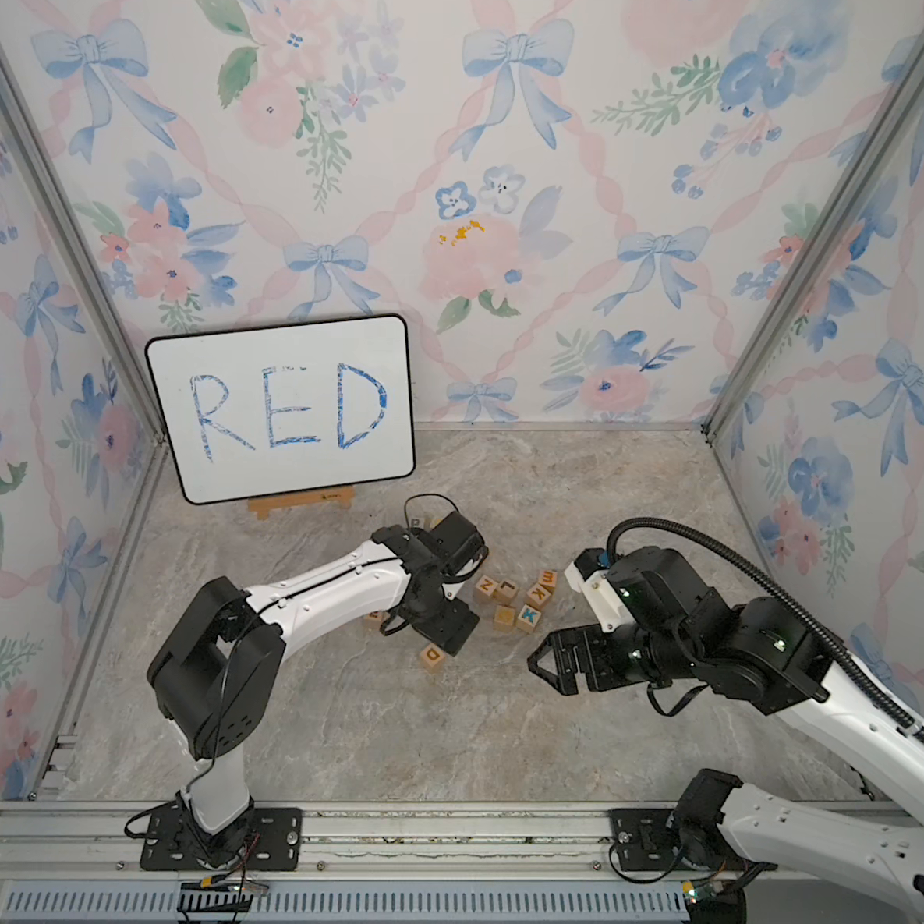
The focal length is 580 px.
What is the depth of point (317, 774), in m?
0.813
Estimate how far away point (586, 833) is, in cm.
77.3
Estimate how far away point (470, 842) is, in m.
0.770
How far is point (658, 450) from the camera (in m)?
1.202
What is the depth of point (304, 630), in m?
0.510
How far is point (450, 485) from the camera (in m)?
1.143
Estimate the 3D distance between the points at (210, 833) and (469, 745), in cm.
36.9
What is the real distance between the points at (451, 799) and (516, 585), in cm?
34.1
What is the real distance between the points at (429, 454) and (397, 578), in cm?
61.0
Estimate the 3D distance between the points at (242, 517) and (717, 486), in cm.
92.3
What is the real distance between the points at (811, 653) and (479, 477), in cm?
73.6
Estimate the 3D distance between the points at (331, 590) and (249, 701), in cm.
12.1
